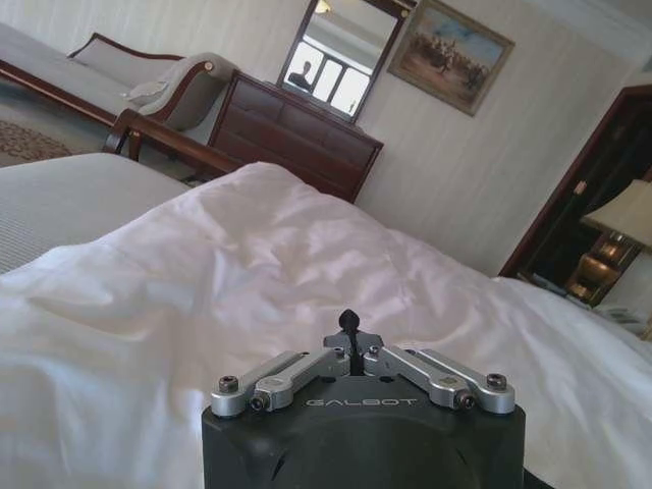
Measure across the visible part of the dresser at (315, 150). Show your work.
True span ≈ 112.3 cm
Opposite edges: (221, 108), (367, 173)
Apparent span = sqrt((367 - 221)^2 + (173 - 108)^2) = 160 px
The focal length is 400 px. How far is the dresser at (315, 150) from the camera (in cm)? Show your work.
Depth = focal length * true span / apparent span = 400 * 112.3 / 160 = 280.8 cm
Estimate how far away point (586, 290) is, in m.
2.336
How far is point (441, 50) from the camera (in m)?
3.087
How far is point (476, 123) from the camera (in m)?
3.277
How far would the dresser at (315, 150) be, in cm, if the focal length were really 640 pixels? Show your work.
Depth = focal length * true span / apparent span = 640 * 112.3 / 160 = 449.2 cm
